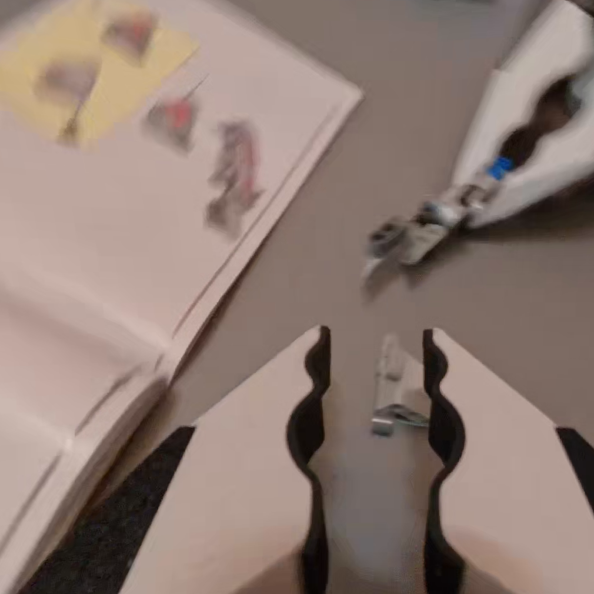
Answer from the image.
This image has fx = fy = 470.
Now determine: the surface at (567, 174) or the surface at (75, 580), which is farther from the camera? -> The surface at (567, 174) is further away.
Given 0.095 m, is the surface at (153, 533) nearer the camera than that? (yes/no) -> Yes
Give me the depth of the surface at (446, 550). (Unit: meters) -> I'd say 0.063 m.
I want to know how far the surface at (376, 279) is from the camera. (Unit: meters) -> Approximately 0.218 m.
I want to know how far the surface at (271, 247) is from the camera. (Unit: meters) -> Somewhere near 0.214 m.
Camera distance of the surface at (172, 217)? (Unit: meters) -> I'd estimate 0.206 m.
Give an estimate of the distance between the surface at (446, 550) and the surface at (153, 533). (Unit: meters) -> About 0.045 m, straight-line.
